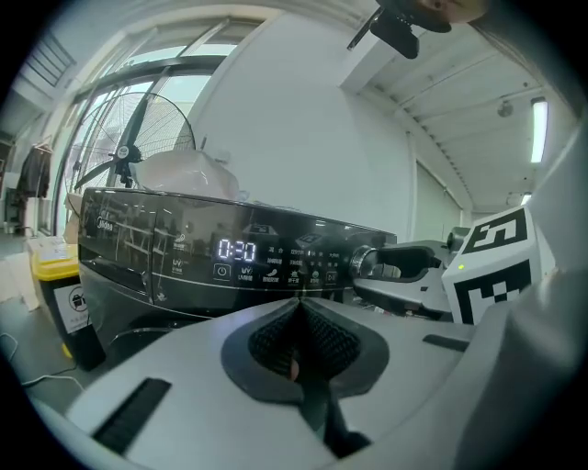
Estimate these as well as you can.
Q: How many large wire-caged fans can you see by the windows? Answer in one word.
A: One
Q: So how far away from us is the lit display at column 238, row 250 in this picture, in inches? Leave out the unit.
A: 6
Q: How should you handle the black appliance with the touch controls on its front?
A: I should move gently around its glossy front and avoid bumping the touch controls by accident.
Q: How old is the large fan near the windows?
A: I can't tell the fan's age from what I see.
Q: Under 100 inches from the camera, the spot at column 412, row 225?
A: Yes
